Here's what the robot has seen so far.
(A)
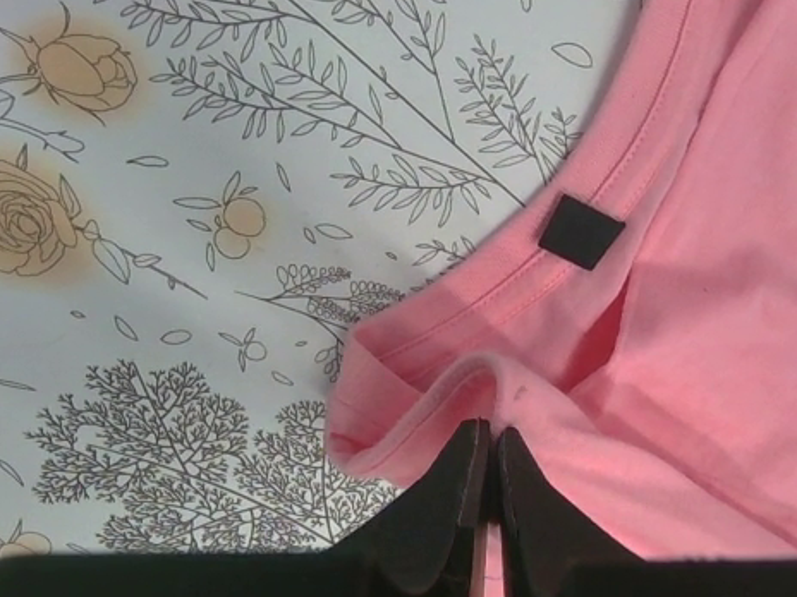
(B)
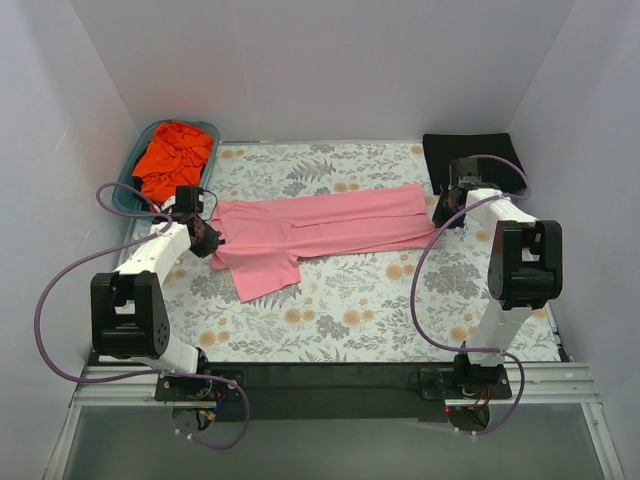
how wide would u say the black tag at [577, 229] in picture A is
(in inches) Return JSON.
{"result_in": 0.8}
